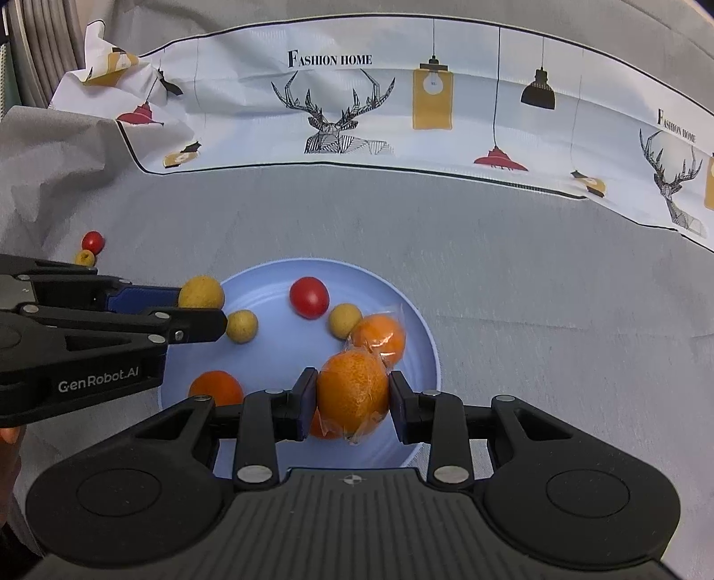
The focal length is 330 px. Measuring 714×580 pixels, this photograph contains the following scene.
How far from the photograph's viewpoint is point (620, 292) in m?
0.276

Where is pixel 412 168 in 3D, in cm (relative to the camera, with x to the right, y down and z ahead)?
(7.1, -16.7, 39.6)

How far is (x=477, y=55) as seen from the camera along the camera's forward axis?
0.367 m

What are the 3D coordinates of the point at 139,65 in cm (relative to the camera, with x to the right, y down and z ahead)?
(-34.4, -37.4, 34.3)

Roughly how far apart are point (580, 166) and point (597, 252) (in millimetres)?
204

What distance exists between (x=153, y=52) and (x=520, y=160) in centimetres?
63.2

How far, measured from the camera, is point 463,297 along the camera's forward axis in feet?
0.918

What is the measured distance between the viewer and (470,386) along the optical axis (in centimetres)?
23.1

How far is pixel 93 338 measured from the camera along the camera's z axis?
0.089 m

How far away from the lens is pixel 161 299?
0.550 ft

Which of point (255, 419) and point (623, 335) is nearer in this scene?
point (255, 419)

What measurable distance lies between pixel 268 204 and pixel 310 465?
282mm

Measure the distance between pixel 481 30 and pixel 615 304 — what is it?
0.410m

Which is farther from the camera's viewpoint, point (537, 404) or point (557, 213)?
point (557, 213)

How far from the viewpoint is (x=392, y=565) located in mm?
37

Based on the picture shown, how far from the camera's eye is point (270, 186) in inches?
15.02

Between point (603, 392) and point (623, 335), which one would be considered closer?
point (603, 392)
